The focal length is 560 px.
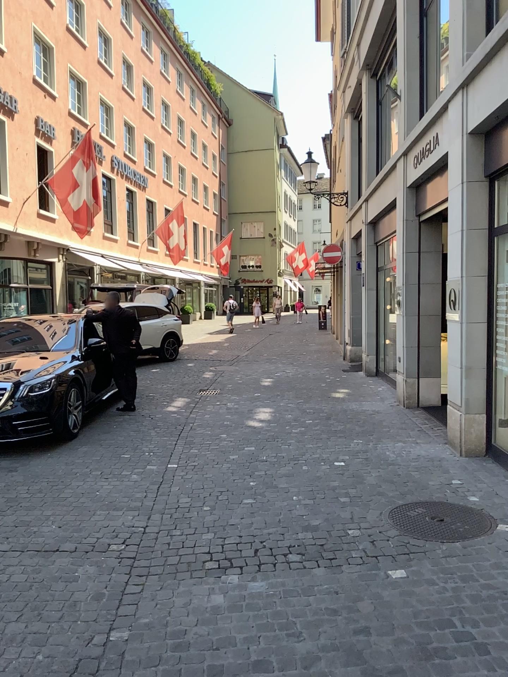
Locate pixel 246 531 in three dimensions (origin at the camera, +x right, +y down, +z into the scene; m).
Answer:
(-0.06, 1.33, 3.84)

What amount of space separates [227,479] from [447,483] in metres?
1.84

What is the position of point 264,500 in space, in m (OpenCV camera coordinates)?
(0.07, 1.28, 4.41)

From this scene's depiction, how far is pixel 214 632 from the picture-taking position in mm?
2709

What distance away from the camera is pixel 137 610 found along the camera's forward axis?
291 cm

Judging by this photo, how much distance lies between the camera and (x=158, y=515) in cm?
414

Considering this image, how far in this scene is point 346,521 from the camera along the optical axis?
13.1 ft

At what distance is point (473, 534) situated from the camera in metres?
3.68

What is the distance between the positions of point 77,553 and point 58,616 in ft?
2.33

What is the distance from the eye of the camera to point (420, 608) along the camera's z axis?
112 inches

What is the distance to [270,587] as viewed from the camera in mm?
3098

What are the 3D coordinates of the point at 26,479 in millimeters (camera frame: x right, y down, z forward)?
(-1988, 1237, 4910)

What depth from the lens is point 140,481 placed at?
4871 millimetres

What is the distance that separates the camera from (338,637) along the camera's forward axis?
8.64 feet
